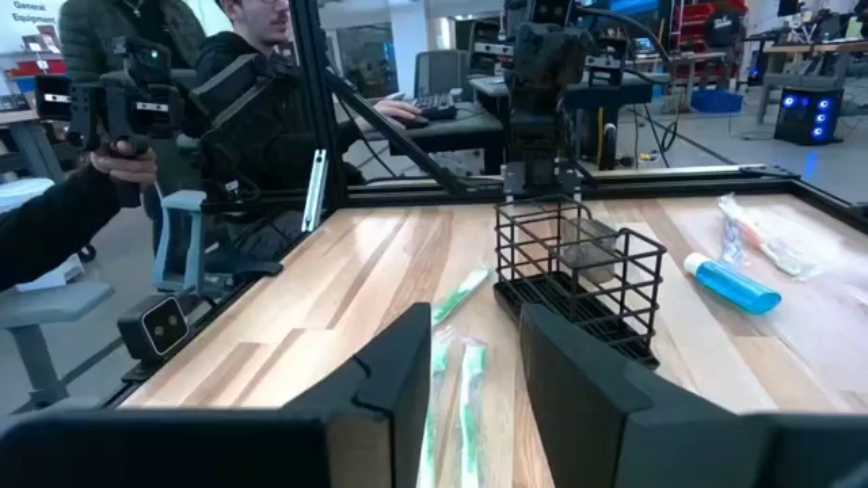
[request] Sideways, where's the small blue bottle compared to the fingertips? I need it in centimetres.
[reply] 27.3 centimeters to the right
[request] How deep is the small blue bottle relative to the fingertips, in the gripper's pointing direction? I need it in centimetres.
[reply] 25.5 centimeters
